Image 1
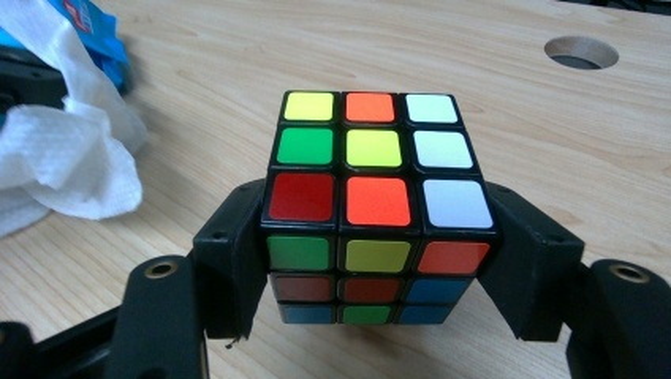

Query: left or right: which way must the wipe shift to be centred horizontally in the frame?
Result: right
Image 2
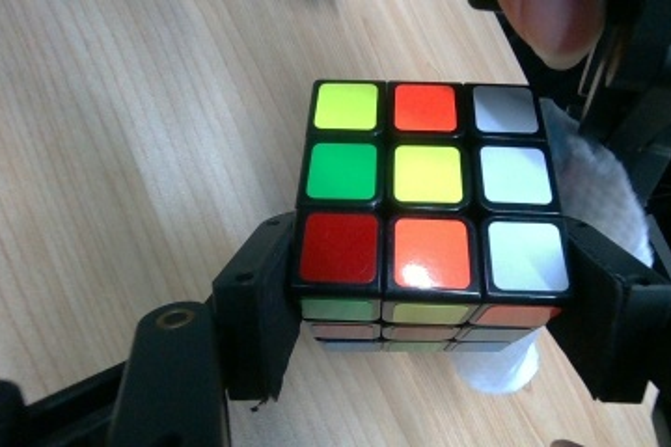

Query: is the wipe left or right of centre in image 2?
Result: right
